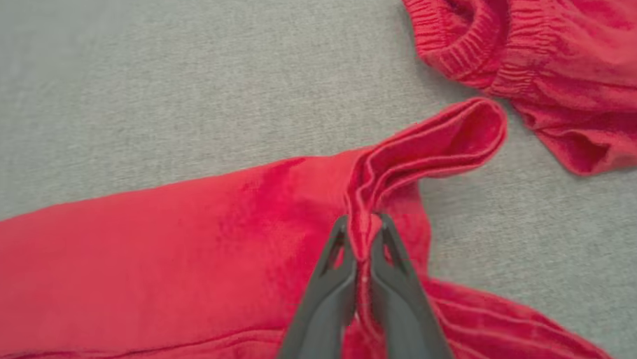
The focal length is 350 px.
(1) Which is farther out, point x=18, y=343 or point x=175, y=104?
Solution: Point x=175, y=104.
(2) Which is farther out, point x=598, y=99 or point x=189, y=176?
Solution: Point x=189, y=176.
(3) Find the depth of point x=380, y=126.
Solution: ~0.183 m.
(4) Compute the depth of point x=419, y=183 in camera coordinates.
Solution: ~0.165 m.
(5) how about point x=460, y=57, is it farther than 0.4 m from the camera
Solution: No.
(6) Roughly how far is point x=460, y=57 from point x=598, y=99 in the actual scene?
Solution: ~0.064 m.
